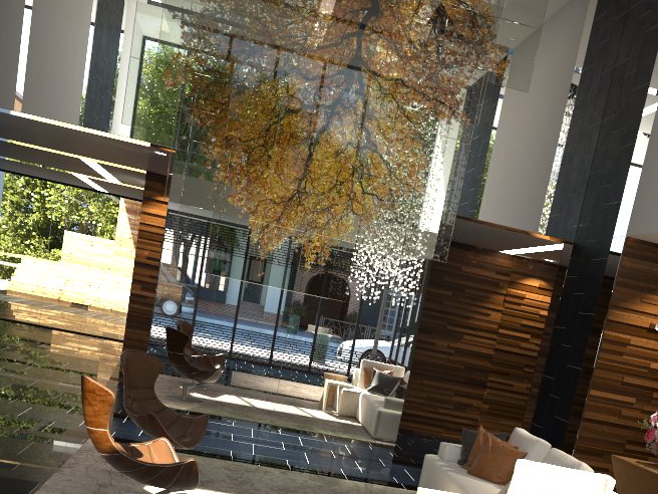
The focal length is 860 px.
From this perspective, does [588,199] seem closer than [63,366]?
Yes

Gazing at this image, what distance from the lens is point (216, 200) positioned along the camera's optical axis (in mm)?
8538

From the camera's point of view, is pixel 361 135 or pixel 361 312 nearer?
pixel 361 135

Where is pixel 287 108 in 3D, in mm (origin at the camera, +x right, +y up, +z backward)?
(-364, 1203, -8636)

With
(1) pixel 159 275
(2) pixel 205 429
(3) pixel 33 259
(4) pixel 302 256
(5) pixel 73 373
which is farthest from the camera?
(3) pixel 33 259

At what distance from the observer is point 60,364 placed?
12728 millimetres

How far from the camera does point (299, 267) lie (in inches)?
338

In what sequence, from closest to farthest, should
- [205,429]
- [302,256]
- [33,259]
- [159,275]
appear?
1. [205,429]
2. [302,256]
3. [159,275]
4. [33,259]

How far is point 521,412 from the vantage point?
1265cm

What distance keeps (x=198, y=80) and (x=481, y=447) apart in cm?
415

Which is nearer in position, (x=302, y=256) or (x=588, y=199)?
(x=302, y=256)

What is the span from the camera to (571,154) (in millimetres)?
9840

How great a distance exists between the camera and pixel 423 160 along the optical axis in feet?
28.7

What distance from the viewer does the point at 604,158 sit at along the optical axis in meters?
9.54

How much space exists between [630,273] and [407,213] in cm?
223

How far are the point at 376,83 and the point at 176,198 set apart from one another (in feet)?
7.01

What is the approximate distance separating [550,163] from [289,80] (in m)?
3.03

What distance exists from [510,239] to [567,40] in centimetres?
228

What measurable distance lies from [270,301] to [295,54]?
2.40 m

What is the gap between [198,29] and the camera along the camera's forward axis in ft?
28.2

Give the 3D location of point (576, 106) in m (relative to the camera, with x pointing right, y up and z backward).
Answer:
(2.66, 1.46, -9.86)

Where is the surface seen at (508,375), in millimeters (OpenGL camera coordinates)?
(2636, -1816, -12672)

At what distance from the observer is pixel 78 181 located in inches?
660
